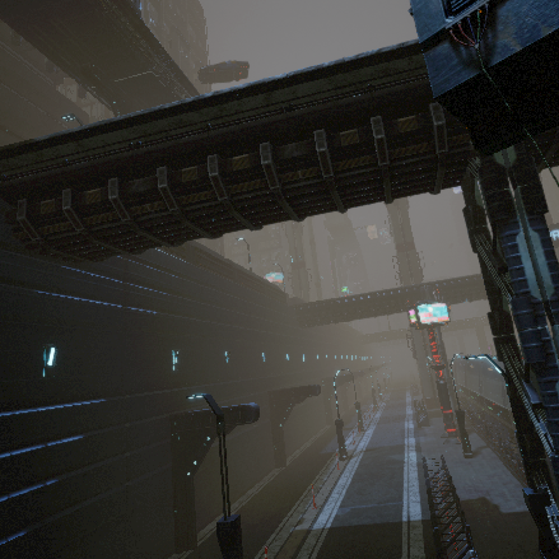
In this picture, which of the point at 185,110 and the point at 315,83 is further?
the point at 185,110

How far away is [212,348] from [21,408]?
434 inches

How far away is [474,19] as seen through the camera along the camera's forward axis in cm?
324

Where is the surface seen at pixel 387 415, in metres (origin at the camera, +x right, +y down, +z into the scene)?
(12.07, 14.92, 44.36)

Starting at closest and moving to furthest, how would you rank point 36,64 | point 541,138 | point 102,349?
point 541,138
point 102,349
point 36,64

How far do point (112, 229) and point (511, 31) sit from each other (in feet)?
34.6

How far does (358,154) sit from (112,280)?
33.8ft

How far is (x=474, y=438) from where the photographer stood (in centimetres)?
2642

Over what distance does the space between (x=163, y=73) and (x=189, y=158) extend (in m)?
16.9

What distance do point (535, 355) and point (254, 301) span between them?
74.6 feet

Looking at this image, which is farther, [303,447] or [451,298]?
[451,298]

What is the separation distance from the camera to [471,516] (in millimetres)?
14401

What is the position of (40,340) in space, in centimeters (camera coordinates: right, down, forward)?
(-664, 168, 1246)

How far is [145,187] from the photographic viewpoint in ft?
34.6

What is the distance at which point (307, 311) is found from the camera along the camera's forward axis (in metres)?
39.3

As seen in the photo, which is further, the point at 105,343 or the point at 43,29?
the point at 43,29

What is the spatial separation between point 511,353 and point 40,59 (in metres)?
35.3

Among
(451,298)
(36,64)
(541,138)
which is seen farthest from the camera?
(451,298)

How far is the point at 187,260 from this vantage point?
71.9 ft

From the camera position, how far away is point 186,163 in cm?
1051

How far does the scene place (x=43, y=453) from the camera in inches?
463

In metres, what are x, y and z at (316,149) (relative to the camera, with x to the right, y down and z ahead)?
(0.88, -3.00, 9.21)

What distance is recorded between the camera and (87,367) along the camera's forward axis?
13947 mm
